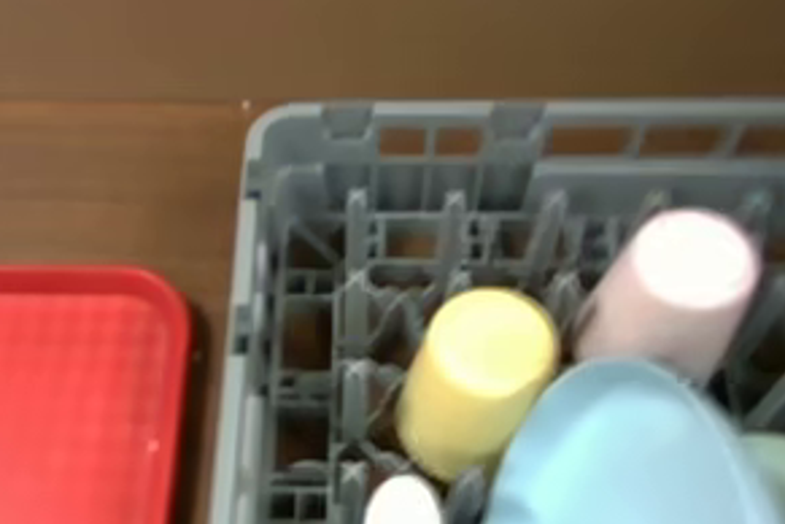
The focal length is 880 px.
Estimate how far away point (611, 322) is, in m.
0.430
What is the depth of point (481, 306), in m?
0.399
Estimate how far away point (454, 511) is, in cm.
42.0
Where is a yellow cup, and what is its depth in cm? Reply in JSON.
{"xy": [478, 376], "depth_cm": 38.1}
